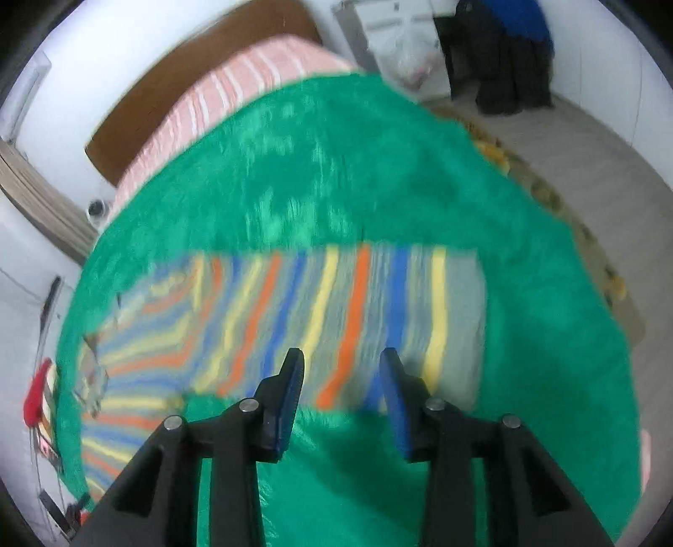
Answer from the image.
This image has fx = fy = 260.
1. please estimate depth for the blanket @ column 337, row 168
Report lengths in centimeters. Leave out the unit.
27.2
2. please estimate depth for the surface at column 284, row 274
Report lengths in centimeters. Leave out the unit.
22.0
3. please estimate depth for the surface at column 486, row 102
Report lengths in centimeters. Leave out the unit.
97.6
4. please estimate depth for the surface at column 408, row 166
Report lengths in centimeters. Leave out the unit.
24.6
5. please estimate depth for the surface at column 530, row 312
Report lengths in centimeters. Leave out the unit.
14.0
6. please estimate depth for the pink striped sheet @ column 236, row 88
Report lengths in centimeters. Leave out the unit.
91.7
